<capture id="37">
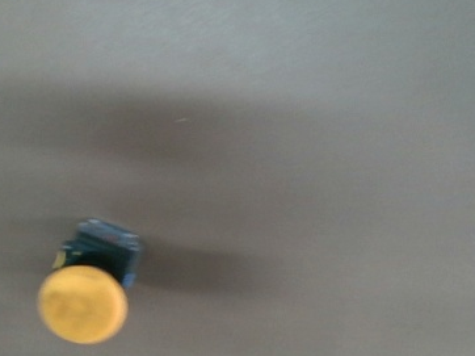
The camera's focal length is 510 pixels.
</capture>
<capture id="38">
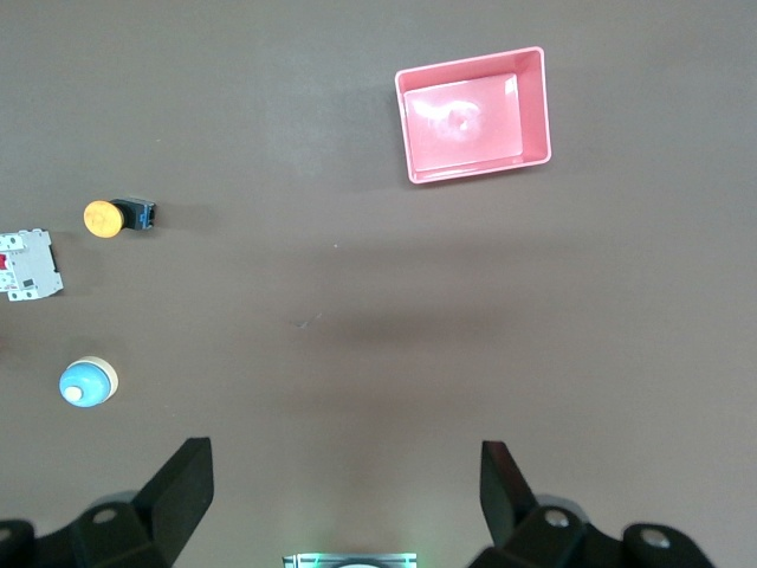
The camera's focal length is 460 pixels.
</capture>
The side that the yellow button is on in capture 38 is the left.
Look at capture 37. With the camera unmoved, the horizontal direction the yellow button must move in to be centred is right.
